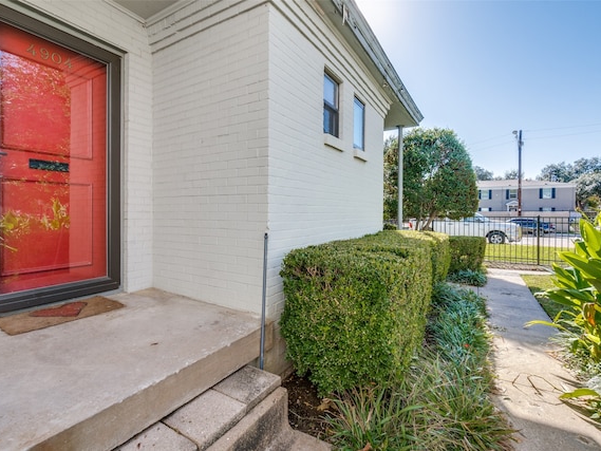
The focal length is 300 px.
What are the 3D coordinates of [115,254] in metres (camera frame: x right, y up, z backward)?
(-2.07, -0.32, -3.24)

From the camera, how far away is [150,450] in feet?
4.59

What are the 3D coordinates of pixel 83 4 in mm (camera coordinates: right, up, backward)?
(-2133, 2174, -2847)

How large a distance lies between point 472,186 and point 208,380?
29.6 feet

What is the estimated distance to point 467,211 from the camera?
866cm

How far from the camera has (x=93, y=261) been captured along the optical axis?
3135 mm

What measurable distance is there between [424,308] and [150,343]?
291 centimetres

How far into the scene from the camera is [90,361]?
5.80 ft

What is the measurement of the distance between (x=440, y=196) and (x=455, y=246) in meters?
1.86

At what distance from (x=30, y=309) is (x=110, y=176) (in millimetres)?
1467

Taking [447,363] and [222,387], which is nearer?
[222,387]

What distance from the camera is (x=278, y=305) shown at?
290 centimetres

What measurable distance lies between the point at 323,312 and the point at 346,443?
0.86m

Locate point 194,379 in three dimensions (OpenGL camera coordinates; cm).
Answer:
(-66, -96, -182)

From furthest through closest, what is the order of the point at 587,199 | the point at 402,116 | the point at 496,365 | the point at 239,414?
the point at 587,199
the point at 402,116
the point at 496,365
the point at 239,414

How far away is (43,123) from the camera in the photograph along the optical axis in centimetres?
272

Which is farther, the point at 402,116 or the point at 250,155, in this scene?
the point at 402,116

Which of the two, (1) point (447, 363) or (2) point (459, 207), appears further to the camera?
(2) point (459, 207)

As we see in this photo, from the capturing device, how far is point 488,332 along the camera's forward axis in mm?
3908

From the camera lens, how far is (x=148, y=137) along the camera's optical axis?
3.51 m

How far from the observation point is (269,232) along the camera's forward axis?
276 cm

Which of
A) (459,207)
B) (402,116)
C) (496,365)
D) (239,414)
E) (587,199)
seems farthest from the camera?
(587,199)

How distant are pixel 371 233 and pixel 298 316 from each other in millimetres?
3535
